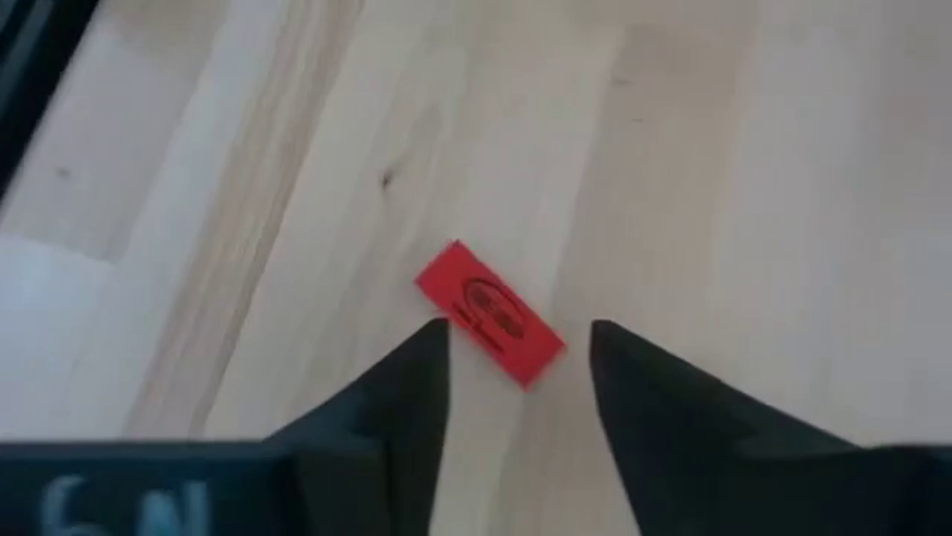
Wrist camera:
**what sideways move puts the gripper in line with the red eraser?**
0.7 cm to the left, more or less.

